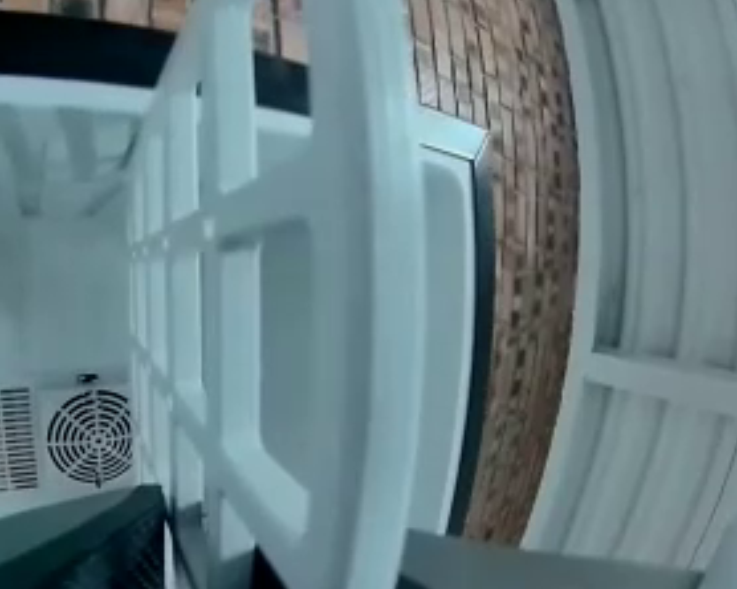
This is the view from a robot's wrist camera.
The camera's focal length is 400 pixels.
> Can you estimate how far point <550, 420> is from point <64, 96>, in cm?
154.6 cm
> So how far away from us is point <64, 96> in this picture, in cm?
7.6 cm
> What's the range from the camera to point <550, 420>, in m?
1.381 m
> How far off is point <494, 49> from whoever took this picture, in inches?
37.3 in
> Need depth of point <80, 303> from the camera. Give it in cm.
23.6 cm
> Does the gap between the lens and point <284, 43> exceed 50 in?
No
